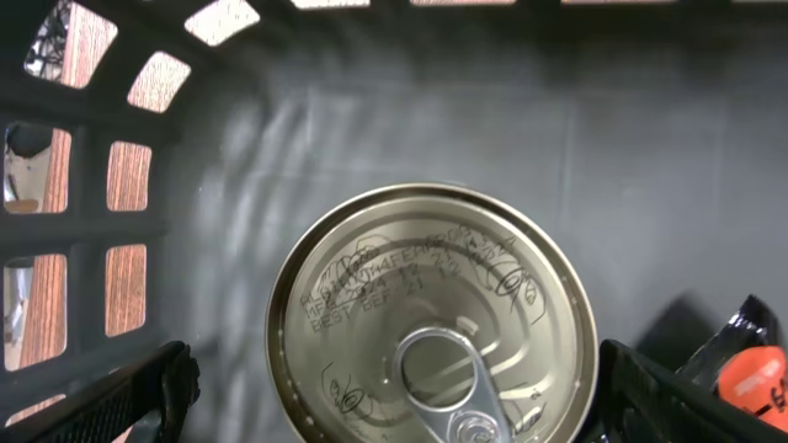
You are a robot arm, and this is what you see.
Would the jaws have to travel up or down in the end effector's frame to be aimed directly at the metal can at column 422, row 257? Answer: up
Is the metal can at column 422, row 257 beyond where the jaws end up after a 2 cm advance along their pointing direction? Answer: nope
